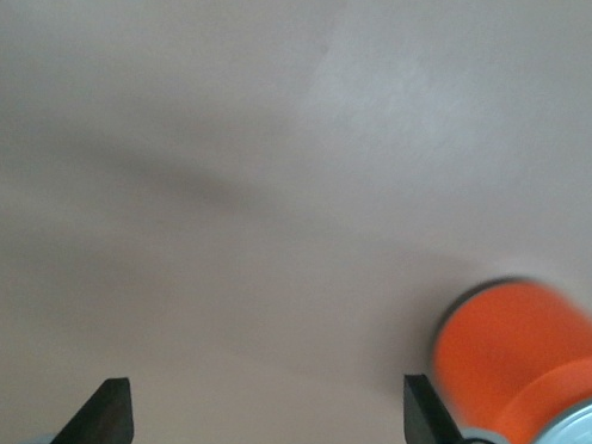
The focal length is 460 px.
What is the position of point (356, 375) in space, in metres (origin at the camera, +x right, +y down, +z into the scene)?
(0.073, 0.186, 0.562)

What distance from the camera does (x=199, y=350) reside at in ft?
1.815

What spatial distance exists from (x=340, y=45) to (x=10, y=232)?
0.415 meters

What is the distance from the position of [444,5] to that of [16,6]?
0.427 m

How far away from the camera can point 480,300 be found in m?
0.506

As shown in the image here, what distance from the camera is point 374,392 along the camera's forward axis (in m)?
0.568

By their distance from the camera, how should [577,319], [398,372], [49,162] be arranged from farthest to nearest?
[398,372] → [49,162] → [577,319]

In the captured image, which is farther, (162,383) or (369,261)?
(162,383)

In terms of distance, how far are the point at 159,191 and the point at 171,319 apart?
15.2cm

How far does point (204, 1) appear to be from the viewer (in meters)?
0.453

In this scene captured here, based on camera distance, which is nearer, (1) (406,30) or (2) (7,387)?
(1) (406,30)

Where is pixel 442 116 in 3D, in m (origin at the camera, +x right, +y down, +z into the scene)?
(0.153, -0.111, 0.481)

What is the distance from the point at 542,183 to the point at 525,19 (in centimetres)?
17.1

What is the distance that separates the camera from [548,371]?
1.237ft

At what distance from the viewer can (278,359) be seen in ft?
1.826

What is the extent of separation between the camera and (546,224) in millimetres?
511

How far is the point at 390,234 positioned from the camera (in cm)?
51.5

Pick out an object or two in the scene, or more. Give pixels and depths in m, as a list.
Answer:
- table [272,105]: 0.479 m
- orange can [535,362]: 0.393 m
